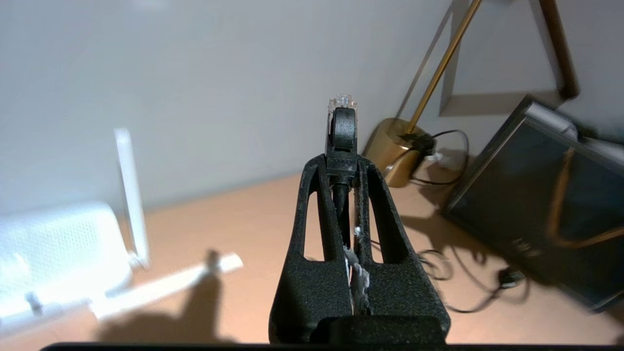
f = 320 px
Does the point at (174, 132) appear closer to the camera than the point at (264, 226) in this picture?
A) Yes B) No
A
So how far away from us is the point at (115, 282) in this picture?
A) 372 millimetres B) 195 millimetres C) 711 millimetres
A
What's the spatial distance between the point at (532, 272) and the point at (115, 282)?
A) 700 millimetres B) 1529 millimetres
A
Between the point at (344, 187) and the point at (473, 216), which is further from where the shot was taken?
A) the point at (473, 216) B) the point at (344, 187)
A
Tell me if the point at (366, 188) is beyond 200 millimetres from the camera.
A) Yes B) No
B
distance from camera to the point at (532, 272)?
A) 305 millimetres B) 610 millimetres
B
